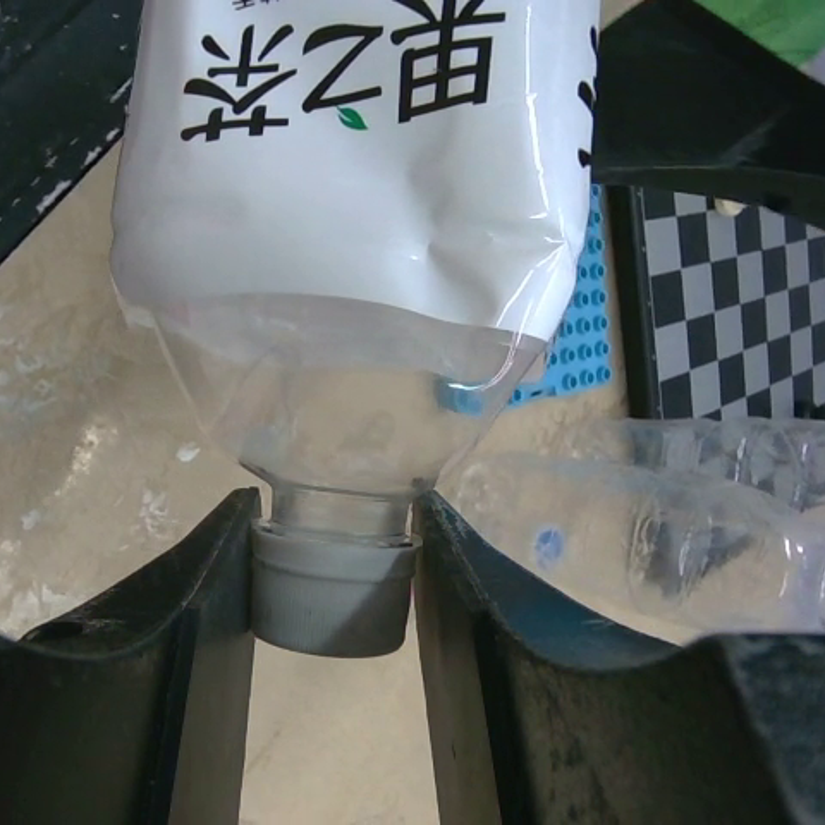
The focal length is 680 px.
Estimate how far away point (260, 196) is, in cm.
10.1
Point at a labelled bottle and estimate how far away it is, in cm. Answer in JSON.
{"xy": [691, 550], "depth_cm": 26.5}
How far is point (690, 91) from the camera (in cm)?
16.9
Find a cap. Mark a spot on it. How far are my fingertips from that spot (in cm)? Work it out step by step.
Where the fingertips would meet: at (337, 504), depth ≈ 14.9 cm
Cap: at (332, 597), depth ≈ 11.2 cm
Forward = object depth - fingertip depth = 11.2 - 14.9 = -3.7 cm
Right of the fingertips ≈ 0.0 cm
Down from the fingertips ≈ 1.1 cm
Distance = sqrt(forward^2 + right^2 + down^2) = sqrt((-3.7)^2 + 0.0^2 + 1.1^2) = 3.9 cm
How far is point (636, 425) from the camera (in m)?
0.40
